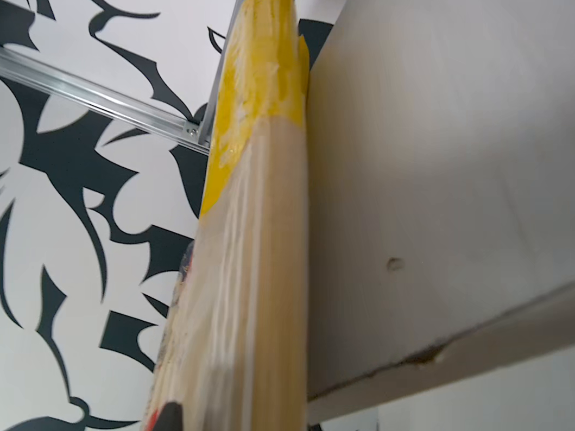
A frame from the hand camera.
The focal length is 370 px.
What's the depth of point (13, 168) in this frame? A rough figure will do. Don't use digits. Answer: Fifty-four centimetres
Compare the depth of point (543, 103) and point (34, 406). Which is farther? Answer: Point (34, 406)
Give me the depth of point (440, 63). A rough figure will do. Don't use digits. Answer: Nine centimetres
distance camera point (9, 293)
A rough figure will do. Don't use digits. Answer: Fifty-one centimetres
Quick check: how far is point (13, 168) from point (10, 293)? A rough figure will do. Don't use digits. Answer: Nineteen centimetres
